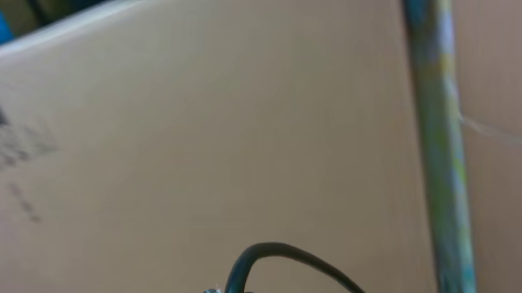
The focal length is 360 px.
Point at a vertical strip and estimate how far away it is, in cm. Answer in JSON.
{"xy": [431, 34], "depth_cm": 50.9}
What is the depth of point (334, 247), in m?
0.62
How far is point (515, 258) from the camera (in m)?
0.51
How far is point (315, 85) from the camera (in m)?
0.51
